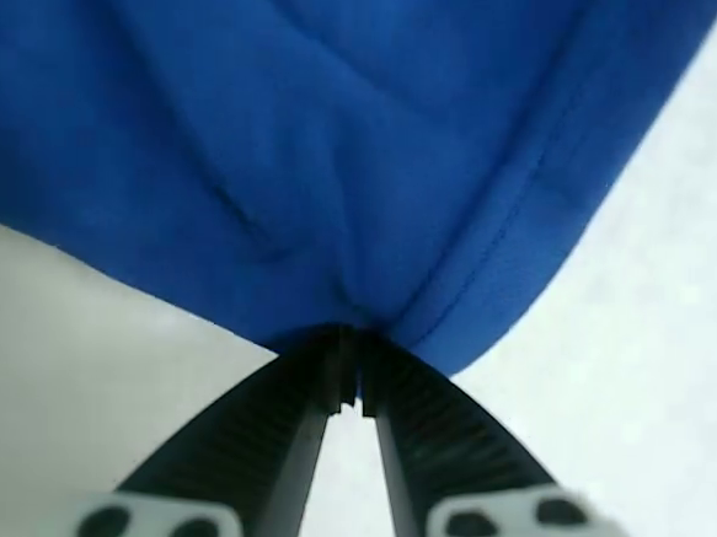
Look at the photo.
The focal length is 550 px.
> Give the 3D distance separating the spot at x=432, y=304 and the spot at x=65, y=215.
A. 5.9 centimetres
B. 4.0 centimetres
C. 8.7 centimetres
C
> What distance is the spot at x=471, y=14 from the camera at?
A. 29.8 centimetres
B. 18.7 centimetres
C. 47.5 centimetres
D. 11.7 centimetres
D
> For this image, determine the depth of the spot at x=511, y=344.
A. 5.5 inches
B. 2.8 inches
A
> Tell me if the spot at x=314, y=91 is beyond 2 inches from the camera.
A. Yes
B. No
A
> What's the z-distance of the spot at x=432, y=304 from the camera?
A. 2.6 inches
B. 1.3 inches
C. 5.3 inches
C
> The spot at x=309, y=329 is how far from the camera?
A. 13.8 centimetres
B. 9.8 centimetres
A
